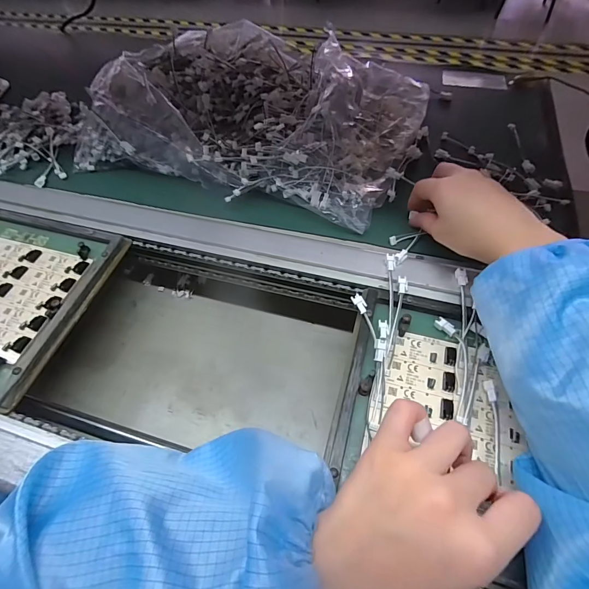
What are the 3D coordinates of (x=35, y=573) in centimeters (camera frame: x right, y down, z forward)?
(-14.1, 15.2, 18.4)

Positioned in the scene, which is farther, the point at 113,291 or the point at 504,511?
the point at 113,291

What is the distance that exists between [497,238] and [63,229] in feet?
1.496

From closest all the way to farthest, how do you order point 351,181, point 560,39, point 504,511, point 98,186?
point 504,511, point 351,181, point 98,186, point 560,39

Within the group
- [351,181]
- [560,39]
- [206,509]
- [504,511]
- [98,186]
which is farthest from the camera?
[560,39]

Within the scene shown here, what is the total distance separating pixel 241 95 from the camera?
0.468m

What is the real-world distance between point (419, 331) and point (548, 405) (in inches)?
4.88

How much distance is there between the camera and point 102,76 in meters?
0.443

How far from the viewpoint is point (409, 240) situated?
0.367 meters

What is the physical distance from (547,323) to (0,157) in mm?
669

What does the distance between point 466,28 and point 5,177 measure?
2.596 m

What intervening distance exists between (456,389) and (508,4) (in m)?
2.545

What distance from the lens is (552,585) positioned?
0.611 ft

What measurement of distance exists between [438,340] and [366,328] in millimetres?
67

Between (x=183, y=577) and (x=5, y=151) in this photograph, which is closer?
(x=183, y=577)

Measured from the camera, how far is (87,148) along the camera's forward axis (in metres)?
0.459

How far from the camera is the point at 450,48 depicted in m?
0.639

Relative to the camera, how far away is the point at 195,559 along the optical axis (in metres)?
0.186

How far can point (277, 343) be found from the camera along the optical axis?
430 millimetres

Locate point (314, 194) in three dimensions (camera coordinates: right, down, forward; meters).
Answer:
(0.024, -0.119, 0.403)

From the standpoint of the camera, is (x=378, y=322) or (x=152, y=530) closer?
(x=152, y=530)

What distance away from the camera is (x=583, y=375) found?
0.191 m

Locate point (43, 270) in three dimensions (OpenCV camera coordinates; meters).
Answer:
(-0.285, -0.028, 0.385)
